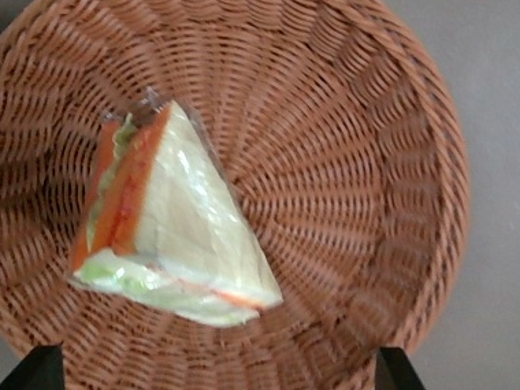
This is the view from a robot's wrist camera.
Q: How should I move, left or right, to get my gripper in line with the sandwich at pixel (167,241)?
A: Left, as far as I can tell.
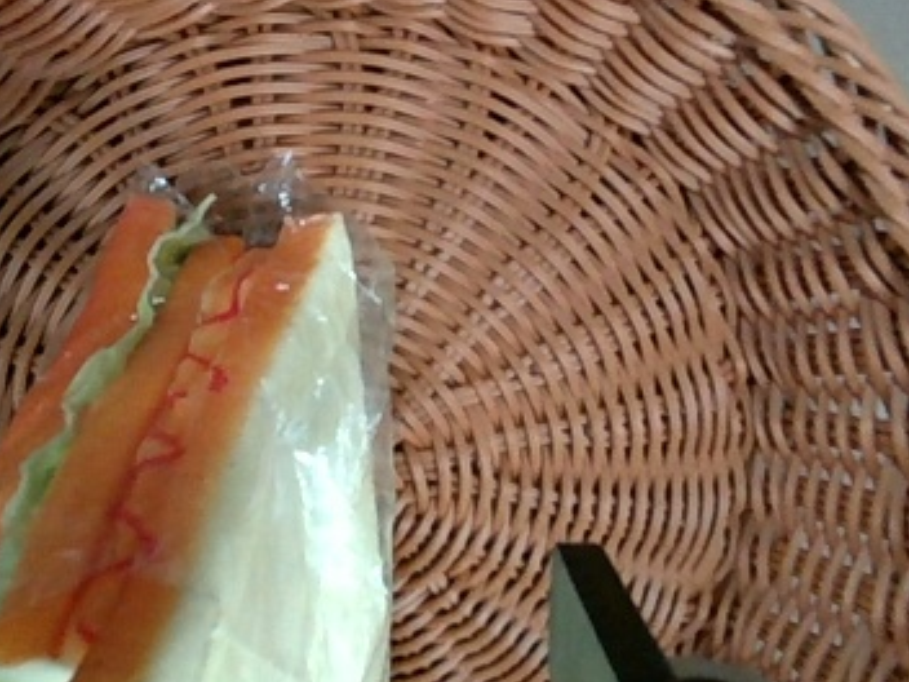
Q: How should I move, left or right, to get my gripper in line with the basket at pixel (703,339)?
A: Right, as far as I can tell.
